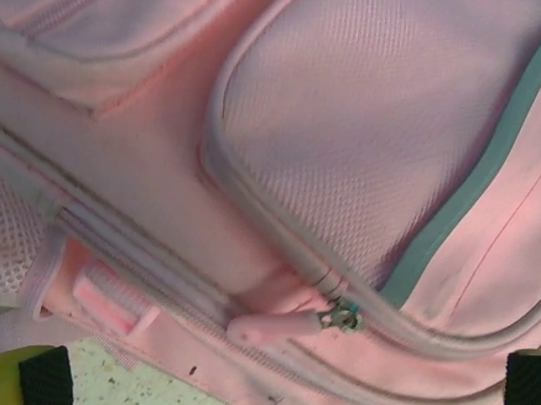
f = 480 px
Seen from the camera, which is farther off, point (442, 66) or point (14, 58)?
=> point (442, 66)
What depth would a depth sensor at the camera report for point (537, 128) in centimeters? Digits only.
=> 17.6
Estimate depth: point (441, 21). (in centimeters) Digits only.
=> 18.9
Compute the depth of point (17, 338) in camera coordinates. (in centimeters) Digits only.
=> 23.3
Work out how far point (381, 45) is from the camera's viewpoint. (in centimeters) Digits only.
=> 17.6
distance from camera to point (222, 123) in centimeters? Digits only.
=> 15.5
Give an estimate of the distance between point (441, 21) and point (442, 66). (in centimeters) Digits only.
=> 2.1
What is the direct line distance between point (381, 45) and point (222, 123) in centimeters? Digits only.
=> 6.9
